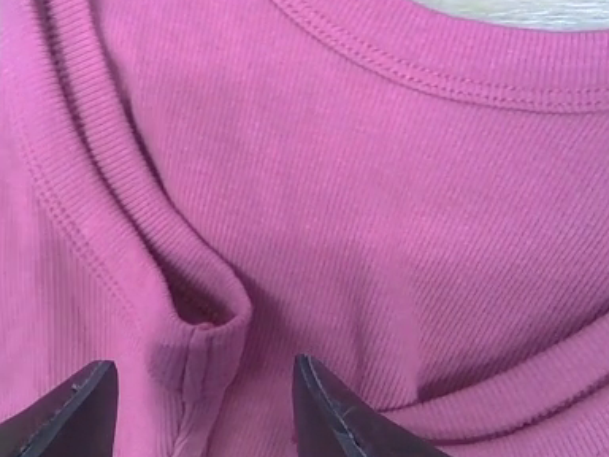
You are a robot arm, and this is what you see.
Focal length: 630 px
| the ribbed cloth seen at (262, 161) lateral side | Right |
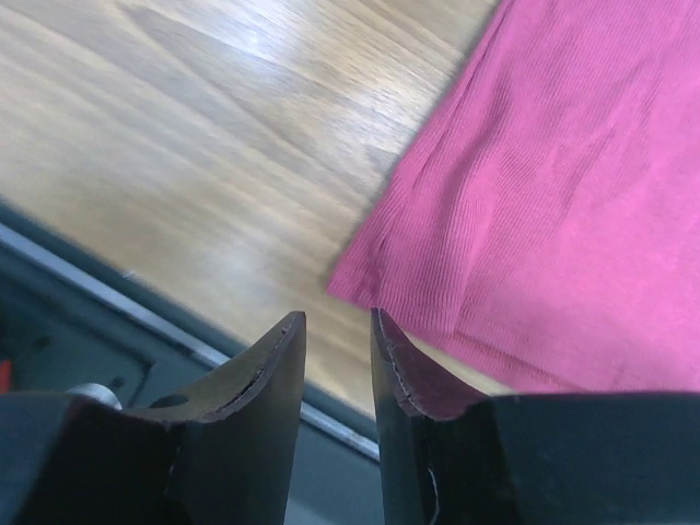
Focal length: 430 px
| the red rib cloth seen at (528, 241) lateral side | Right |
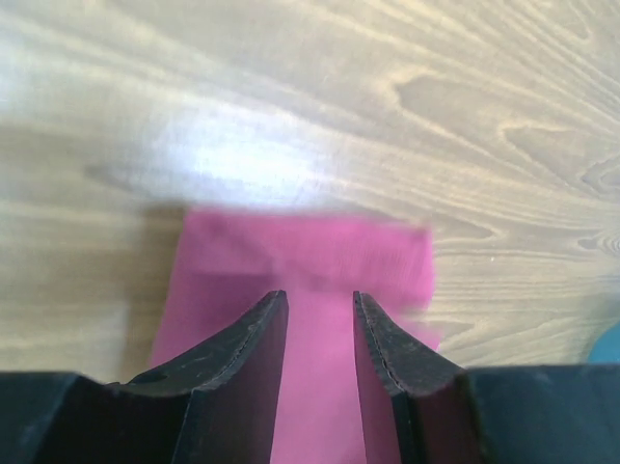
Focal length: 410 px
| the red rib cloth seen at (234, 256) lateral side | Left |
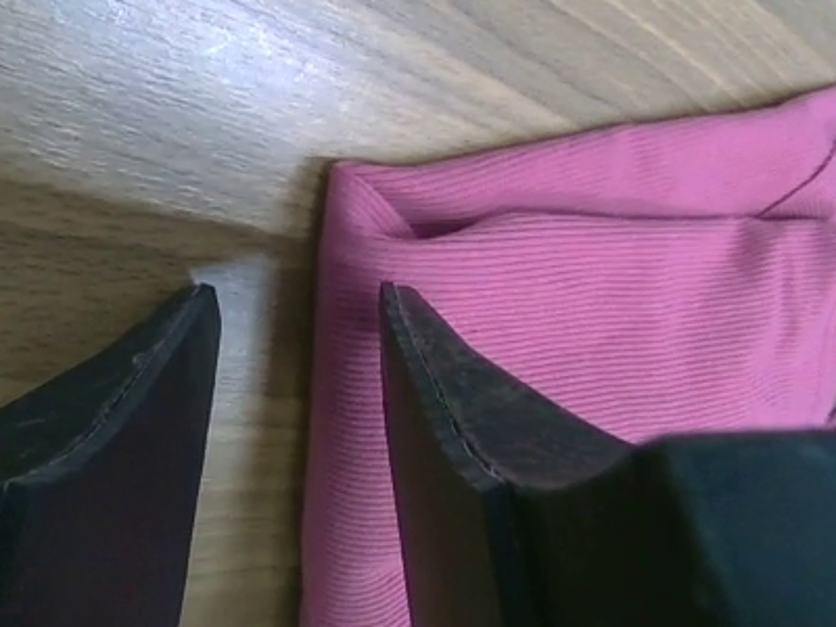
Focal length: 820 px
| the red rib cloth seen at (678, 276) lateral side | Right |
